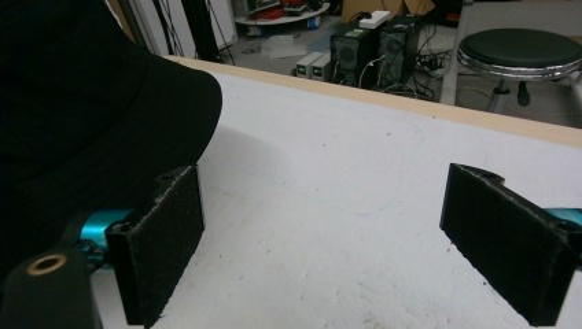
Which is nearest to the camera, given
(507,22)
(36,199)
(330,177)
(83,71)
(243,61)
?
(36,199)

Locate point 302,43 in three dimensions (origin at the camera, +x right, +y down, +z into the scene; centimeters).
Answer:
(10.3, -106.0, 260.9)

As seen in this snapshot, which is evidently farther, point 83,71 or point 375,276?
point 375,276

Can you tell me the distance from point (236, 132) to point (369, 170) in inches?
7.69

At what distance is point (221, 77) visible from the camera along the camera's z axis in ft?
1.896

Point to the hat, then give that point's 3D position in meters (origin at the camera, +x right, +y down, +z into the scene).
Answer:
[88, 117], at (-0.142, -0.033, 0.208)

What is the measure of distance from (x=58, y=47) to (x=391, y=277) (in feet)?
0.954

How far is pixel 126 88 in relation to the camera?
233mm

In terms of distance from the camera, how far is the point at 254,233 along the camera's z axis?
0.286 m

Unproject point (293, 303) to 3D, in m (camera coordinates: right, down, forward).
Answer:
(0.002, 0.109, 0.231)

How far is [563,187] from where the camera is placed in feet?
0.943

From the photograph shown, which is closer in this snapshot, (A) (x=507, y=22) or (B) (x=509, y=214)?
(B) (x=509, y=214)

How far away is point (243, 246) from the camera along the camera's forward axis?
0.908 ft

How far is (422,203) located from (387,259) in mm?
75

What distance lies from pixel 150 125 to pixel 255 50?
8.411 feet

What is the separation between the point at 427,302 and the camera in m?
0.221

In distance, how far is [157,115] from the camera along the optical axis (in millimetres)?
243

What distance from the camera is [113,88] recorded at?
223mm
